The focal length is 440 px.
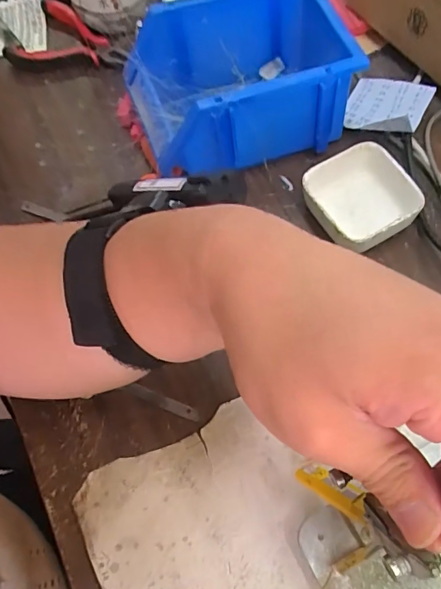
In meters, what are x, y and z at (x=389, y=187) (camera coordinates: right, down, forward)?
(0.149, -0.089, 0.383)

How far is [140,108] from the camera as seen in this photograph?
42.0cm

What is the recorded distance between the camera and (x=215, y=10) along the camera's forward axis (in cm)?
43.0

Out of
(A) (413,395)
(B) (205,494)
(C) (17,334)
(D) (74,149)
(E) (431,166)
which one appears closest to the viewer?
(A) (413,395)

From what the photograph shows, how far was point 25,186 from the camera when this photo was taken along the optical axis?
1.465ft

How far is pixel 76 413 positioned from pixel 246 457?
0.13 metres

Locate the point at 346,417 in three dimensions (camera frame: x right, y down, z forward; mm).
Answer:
(41, 40, 134)

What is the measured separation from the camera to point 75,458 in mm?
321

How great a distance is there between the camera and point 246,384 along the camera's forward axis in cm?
15.3

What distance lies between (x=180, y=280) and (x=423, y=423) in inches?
4.24

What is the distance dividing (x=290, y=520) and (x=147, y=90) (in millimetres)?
376

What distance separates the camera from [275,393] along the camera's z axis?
0.14 m

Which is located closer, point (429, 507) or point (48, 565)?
point (429, 507)

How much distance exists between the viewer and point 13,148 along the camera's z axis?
474mm

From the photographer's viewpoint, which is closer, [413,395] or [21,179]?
[413,395]

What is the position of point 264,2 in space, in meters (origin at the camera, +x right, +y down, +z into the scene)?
(0.044, -0.245, 0.430)

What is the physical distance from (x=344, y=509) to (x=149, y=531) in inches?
5.80

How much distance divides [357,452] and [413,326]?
47mm

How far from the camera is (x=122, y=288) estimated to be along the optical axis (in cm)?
21.2

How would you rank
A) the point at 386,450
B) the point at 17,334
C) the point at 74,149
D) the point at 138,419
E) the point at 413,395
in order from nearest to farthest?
the point at 413,395 < the point at 386,450 < the point at 17,334 < the point at 138,419 < the point at 74,149

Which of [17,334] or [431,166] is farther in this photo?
[431,166]

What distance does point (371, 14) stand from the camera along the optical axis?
19.11 inches

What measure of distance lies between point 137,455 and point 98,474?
0.03 m
